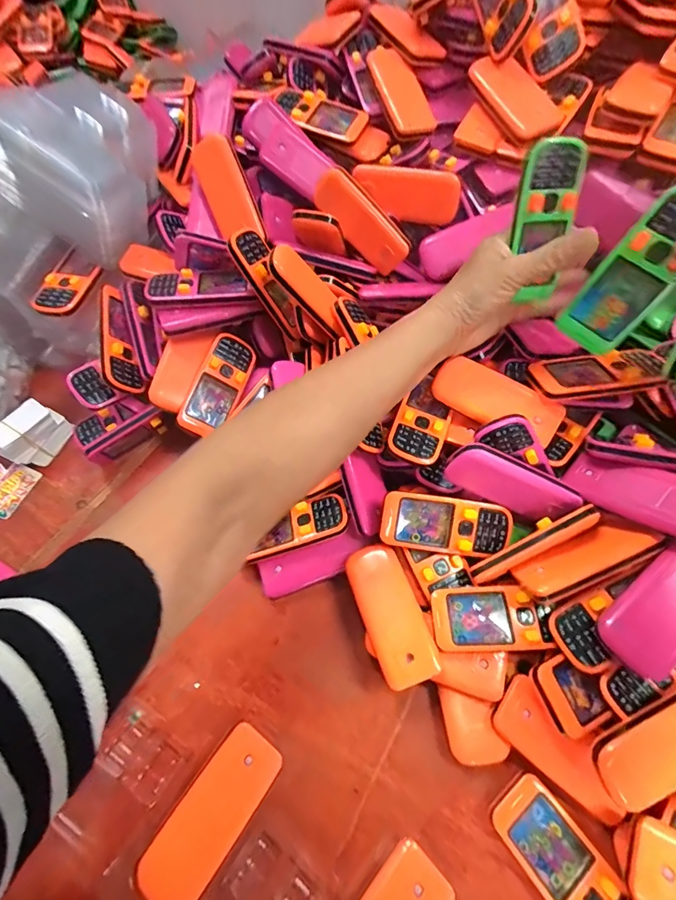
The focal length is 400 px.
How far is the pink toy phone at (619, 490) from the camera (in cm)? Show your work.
Opposite edges: (562, 476), (675, 521)
Real size across the line of sight ≈ 8.9 cm
Size in the image = √((675 − 562)² + (521 − 476)²) = 122 px
Depth = focal length × real size ÷ size in the image = 400 × 8.9 ÷ 122 = 29.2 cm
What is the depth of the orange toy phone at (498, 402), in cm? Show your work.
Opposite edges: (437, 371), (555, 432)
Real size across the line of sight ≈ 11.1 cm
Size in the image = √((555 − 437)² + (432 − 371)²) = 133 px
Depth = focal length × real size ÷ size in the image = 400 × 11.1 ÷ 133 = 33.4 cm
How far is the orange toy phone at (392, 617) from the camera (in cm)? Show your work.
Opposite edges: (363, 548), (418, 684)
Real size across the line of sight ≈ 11.4 cm
Size in the image = √((418 − 363)² + (684 − 548)²) = 147 px
Depth = focal length × real size ÷ size in the image = 400 × 11.4 ÷ 147 = 31.0 cm
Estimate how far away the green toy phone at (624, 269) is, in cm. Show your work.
Opposite edges: (675, 189), (556, 325)
Real size across the line of sight ≈ 12.1 cm
Size in the image = √((675 − 556)² + (325 − 189)²) = 181 px
Depth = focal length × real size ÷ size in the image = 400 × 12.1 ÷ 181 = 26.7 cm
